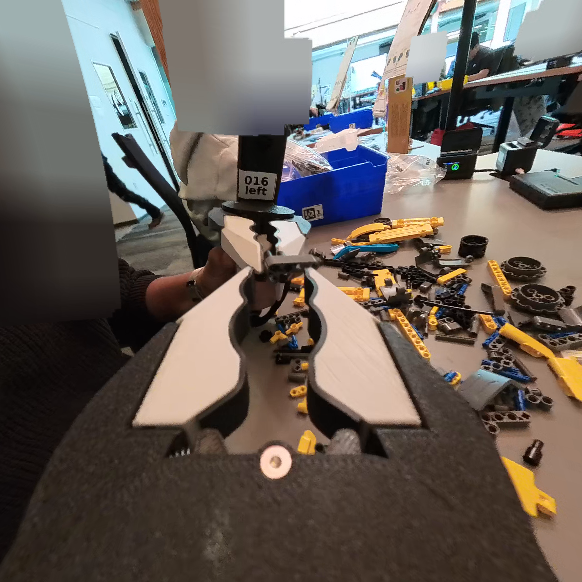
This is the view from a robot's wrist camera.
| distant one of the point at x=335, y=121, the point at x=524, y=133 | the point at x=524, y=133 |
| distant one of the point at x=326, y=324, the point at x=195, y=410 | the point at x=326, y=324 |
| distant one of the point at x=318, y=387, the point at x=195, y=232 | the point at x=195, y=232 |
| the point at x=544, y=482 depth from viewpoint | 6.3 in |
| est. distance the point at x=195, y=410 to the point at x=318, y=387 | 1.3 in |
